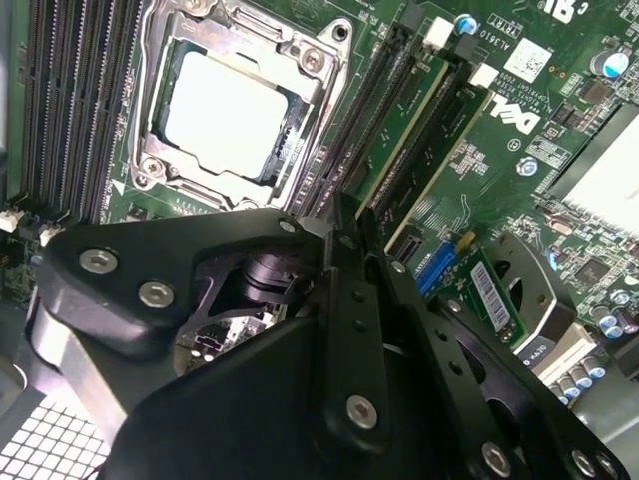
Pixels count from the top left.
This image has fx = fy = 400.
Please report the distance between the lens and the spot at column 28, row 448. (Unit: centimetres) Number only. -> 18.3
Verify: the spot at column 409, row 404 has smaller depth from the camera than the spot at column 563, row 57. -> Yes.
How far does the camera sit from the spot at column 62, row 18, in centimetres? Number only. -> 14.9
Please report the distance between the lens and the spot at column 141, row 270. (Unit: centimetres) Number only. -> 7.4
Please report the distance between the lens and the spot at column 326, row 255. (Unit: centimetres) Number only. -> 11.4
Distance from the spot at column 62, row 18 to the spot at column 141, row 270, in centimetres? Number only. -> 13.3
